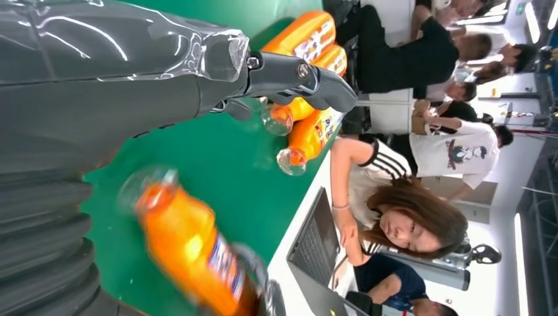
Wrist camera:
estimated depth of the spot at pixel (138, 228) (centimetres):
32.2
